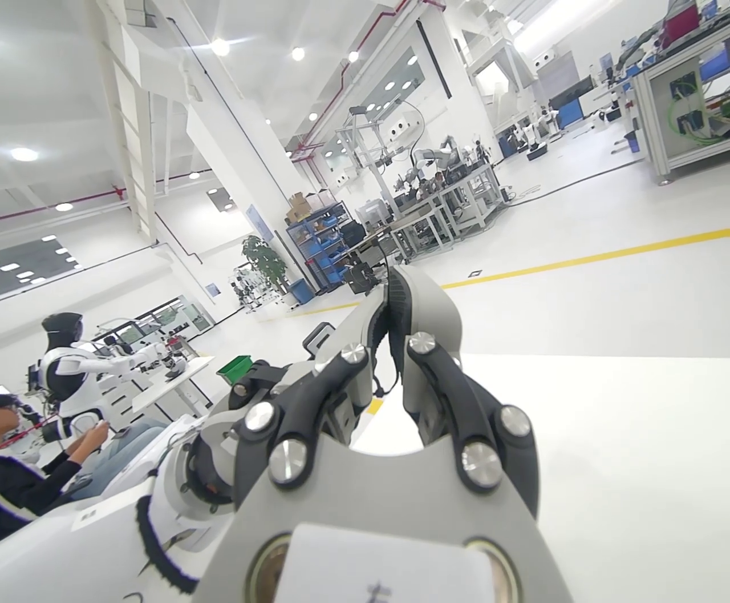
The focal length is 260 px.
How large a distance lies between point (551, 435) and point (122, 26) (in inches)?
246.60

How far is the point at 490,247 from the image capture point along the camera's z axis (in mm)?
2961

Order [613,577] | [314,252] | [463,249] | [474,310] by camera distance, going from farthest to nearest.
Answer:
1. [314,252]
2. [463,249]
3. [474,310]
4. [613,577]

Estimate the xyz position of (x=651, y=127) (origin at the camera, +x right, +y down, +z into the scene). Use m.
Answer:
(2.141, -1.258, 2.059)

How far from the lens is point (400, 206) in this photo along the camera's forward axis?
4413 mm

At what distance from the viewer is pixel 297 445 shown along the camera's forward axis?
0.062m

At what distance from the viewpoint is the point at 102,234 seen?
17.574ft

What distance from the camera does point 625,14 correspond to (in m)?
4.237

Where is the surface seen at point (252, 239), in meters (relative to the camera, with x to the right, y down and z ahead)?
(-2.806, -0.894, 5.299)

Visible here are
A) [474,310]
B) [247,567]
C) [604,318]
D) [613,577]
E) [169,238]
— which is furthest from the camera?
[169,238]

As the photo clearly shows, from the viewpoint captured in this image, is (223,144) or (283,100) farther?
(283,100)

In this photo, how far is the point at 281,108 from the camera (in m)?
5.785

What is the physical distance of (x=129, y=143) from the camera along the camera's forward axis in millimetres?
4776

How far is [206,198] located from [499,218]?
6979mm

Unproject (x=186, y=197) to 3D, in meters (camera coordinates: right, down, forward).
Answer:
(-4.953, -2.100, 6.283)

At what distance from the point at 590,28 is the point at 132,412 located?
8.386 meters

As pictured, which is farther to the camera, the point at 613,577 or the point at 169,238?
the point at 169,238

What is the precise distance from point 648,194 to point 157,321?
309.55 inches

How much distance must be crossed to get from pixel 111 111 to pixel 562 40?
8.203m

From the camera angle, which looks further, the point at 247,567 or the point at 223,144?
the point at 223,144

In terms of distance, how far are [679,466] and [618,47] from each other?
7.081 meters

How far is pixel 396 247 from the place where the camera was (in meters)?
4.425

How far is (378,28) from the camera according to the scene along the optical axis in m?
5.191
